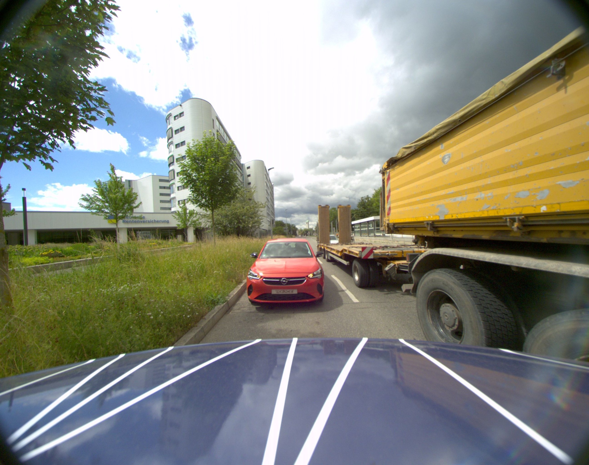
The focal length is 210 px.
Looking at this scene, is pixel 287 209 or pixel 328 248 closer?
pixel 328 248

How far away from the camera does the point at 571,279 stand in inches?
61.2

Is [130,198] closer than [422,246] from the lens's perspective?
No

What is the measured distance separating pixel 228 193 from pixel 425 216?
11.0m

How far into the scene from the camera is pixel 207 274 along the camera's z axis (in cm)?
578

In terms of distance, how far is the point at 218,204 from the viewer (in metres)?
10.7

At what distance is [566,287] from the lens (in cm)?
139

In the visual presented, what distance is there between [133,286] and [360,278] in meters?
5.68

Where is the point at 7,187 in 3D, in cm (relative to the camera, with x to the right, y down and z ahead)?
(-1836, -301, 1316)

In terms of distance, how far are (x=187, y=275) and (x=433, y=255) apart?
5.73m

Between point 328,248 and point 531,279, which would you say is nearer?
point 531,279

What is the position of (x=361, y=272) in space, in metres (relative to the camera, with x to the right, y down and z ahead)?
(1.73, 0.99, 5.40)

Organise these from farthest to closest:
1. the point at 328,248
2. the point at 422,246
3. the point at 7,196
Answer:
the point at 7,196 → the point at 328,248 → the point at 422,246

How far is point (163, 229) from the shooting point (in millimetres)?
41728

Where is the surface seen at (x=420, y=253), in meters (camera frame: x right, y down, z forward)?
(1.73, 0.27, 2.86)

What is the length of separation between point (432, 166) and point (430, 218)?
0.57 meters

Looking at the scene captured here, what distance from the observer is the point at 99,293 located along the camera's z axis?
184 inches

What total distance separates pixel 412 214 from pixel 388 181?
117 centimetres

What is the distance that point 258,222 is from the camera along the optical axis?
21.6m

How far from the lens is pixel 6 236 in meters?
35.1

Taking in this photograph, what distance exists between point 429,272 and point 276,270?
2788mm

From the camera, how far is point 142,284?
501 cm

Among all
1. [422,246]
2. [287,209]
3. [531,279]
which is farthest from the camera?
[287,209]
